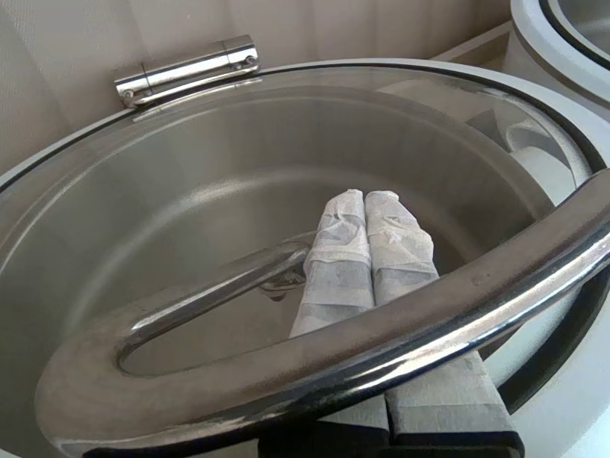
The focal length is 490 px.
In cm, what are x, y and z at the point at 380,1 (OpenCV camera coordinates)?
(7.6, -22.9, 48.5)

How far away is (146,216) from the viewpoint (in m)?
0.360

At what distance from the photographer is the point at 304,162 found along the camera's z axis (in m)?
0.377

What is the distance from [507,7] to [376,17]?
20.9cm

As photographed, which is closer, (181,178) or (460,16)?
(181,178)

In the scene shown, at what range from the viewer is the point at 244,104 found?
14.42 inches

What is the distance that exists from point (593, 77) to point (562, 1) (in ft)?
0.506

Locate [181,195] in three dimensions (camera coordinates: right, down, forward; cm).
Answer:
(-9.3, -2.6, 37.4)

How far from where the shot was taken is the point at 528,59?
38.2 centimetres

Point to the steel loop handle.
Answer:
(368, 335)

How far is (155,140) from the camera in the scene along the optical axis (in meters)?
0.356

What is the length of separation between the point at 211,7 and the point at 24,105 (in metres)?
0.167

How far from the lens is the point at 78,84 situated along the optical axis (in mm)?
390

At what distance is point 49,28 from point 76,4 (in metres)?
0.026

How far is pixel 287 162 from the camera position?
381 millimetres

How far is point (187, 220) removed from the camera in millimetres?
376

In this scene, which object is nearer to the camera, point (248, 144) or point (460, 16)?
point (248, 144)

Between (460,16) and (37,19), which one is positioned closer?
(37,19)
